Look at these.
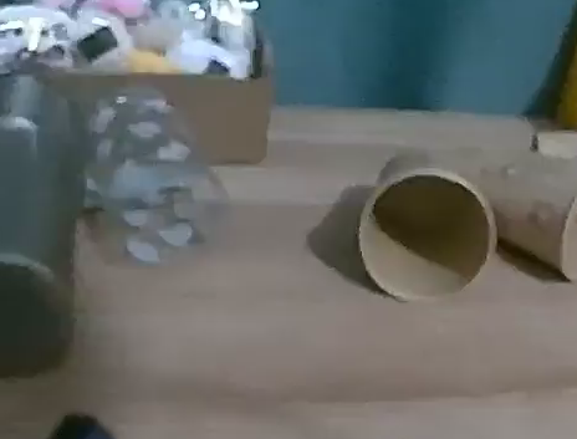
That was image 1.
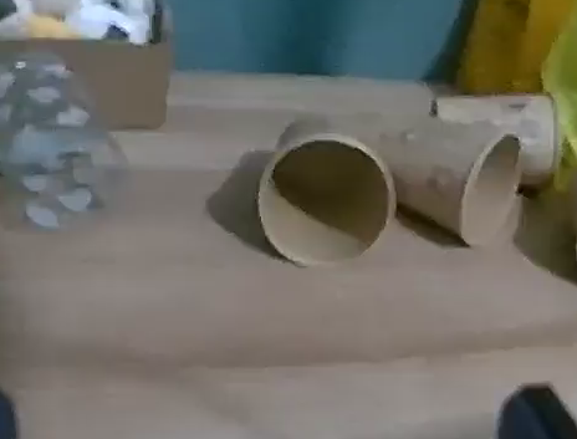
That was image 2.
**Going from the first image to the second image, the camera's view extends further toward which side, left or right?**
Right.

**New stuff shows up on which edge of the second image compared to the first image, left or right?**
Right.

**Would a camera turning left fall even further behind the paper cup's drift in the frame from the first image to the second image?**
No.

